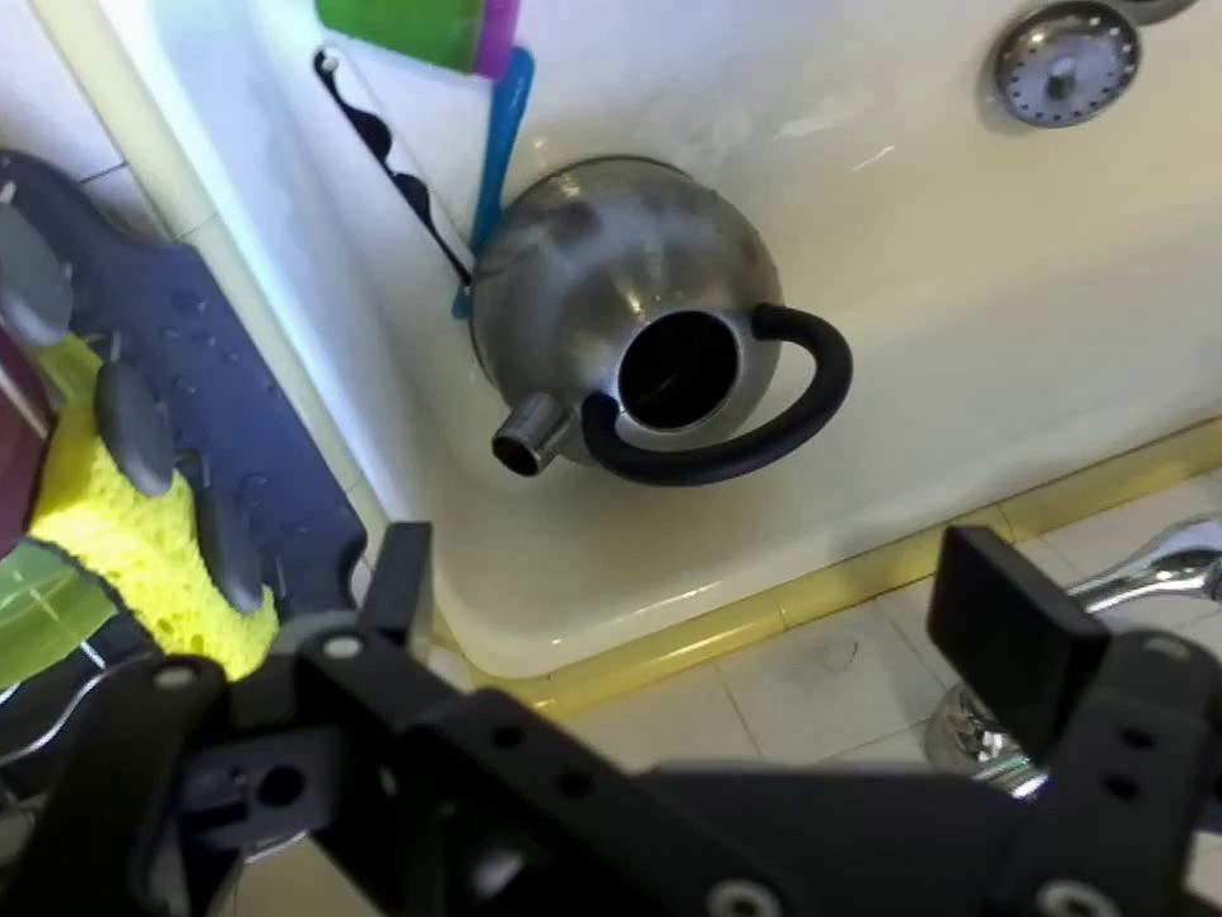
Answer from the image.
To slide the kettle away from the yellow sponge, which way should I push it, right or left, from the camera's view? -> right
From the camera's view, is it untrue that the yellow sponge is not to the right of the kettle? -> no
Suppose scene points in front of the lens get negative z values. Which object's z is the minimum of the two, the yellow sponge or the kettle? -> the kettle
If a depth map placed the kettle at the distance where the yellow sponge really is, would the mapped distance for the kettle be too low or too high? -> too low
